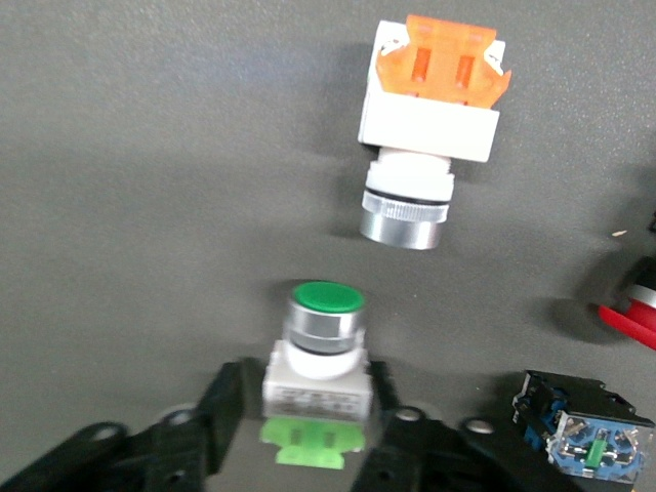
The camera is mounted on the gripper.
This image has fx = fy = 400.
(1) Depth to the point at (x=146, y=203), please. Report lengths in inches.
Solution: 5.7 in
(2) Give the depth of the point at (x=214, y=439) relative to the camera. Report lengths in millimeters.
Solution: 124 mm
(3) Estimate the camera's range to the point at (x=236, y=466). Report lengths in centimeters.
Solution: 17.9 cm
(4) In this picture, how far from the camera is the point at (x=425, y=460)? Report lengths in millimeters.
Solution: 100 mm
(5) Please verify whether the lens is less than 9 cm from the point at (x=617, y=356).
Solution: No
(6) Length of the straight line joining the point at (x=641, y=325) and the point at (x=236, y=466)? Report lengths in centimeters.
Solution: 17.1 cm
